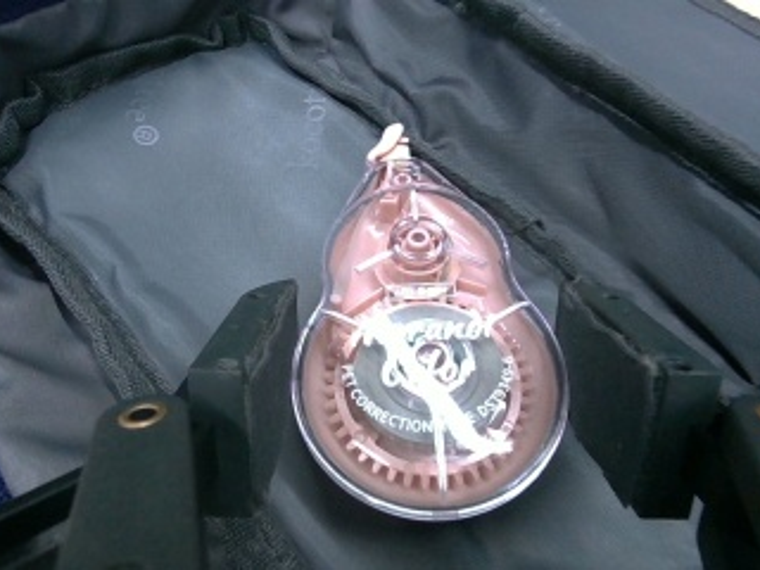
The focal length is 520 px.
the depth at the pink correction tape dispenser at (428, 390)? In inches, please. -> The camera is 3 in from the pink correction tape dispenser at (428, 390).
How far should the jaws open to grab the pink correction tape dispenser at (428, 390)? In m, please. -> Maybe 0.05 m.
